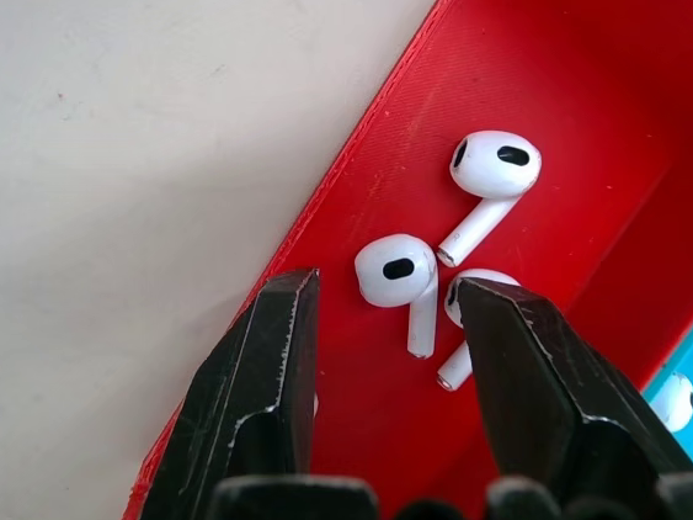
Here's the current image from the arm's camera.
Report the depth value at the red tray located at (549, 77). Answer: Roughly 0.115 m.
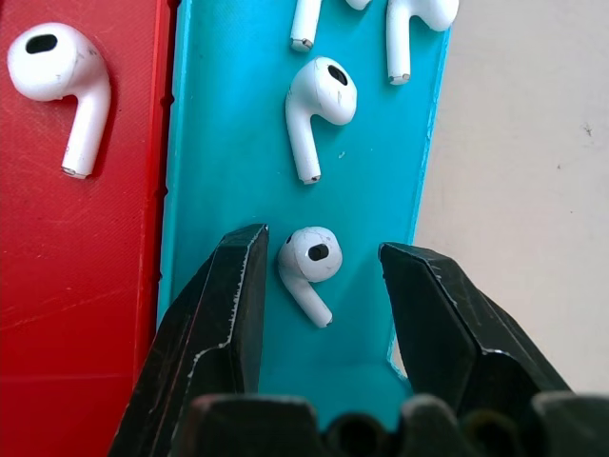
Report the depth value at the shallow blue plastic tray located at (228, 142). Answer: Roughly 0.092 m.
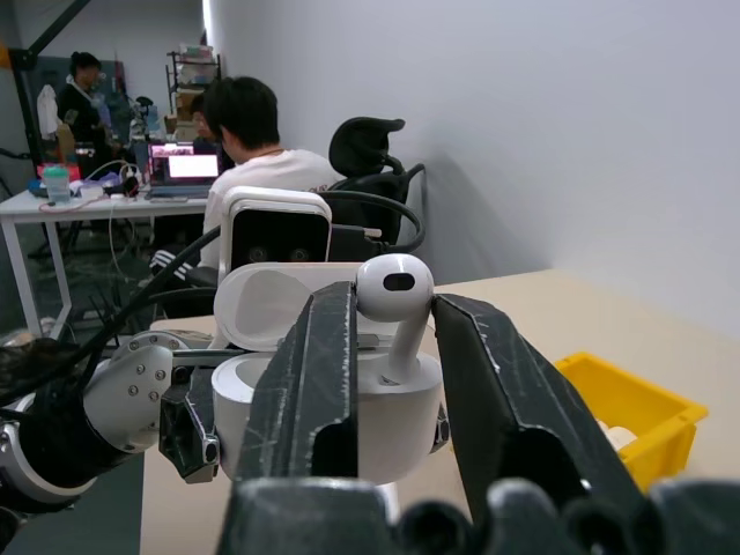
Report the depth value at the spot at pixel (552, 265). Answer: Roughly 0.907 m.
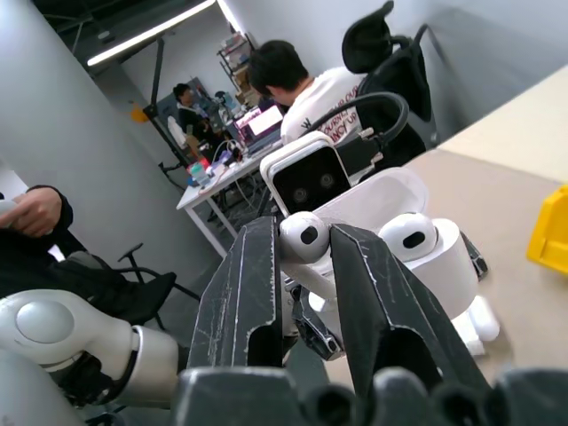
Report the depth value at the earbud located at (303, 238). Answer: Roughly 0.098 m.
